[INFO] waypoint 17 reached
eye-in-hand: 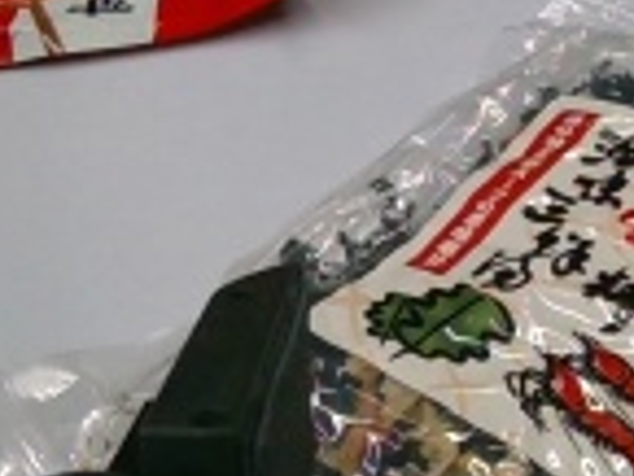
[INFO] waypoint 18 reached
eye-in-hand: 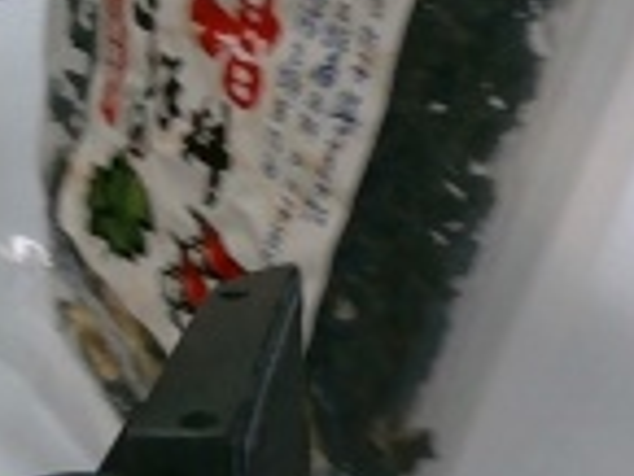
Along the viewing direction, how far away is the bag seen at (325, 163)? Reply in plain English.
From the lens, the bag seen at (325, 163) is about 18.7 cm away.
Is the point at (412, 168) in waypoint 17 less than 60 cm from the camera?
Yep.
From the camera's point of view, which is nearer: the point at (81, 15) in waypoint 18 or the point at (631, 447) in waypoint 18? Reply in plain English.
Comparing how far the point at (81, 15) in waypoint 18 and the point at (631, 447) in waypoint 18 are from the camera, the nearer is the point at (81, 15) in waypoint 18.
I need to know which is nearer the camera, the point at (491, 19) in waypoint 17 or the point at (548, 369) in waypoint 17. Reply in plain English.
Between the point at (491, 19) in waypoint 17 and the point at (548, 369) in waypoint 17, the lens is nearest to the point at (548, 369) in waypoint 17.
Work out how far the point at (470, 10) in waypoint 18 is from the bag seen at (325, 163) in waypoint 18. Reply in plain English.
The point at (470, 10) in waypoint 18 and the bag seen at (325, 163) in waypoint 18 sit about 4.4 cm from each other.
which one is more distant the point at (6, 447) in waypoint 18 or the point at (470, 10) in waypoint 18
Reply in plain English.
Of the point at (6, 447) in waypoint 18 and the point at (470, 10) in waypoint 18, the camera is farther from the point at (6, 447) in waypoint 18.
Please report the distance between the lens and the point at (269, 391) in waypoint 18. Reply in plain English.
The estimated depth of the point at (269, 391) in waypoint 18 from the camera is 8.3 cm.
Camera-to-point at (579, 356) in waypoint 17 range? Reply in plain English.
Looking through the camera, the point at (579, 356) in waypoint 17 is about 21.2 cm away.
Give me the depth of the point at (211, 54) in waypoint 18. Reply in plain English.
The depth of the point at (211, 54) in waypoint 18 is 20.9 cm.
